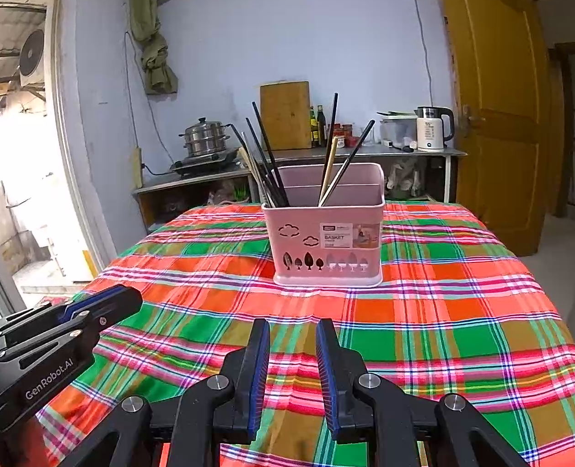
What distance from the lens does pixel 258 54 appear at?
1566 mm

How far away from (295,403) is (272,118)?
1726 millimetres

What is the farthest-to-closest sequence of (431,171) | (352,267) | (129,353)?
(431,171), (352,267), (129,353)

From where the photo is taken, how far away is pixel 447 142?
4.420 feet

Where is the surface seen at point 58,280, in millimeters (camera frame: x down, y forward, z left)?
(367, 1898, 2080)

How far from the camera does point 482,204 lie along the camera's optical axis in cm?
142.7

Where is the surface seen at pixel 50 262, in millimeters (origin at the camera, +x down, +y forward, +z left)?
(246, 2270, 2618)

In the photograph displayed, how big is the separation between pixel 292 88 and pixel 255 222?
134.1 cm

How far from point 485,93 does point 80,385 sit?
192.8 cm

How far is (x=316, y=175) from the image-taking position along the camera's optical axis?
39.9cm

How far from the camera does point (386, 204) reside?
65.0 centimetres

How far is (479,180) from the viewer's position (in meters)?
1.374

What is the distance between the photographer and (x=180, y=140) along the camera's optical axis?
5.988 ft

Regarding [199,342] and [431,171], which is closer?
[199,342]

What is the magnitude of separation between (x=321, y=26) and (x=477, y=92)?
103.0cm

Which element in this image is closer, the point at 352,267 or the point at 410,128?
the point at 352,267

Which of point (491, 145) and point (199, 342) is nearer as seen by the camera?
point (199, 342)

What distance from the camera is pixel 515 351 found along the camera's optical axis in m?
0.193

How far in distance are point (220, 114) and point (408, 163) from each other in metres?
1.250

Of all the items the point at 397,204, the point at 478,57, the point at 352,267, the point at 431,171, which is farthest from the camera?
the point at 431,171

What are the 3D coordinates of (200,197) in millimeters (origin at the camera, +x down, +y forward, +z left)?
(-218, 1622, 517)

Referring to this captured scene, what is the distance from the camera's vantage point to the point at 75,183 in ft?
3.660

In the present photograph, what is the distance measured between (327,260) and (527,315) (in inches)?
10.42
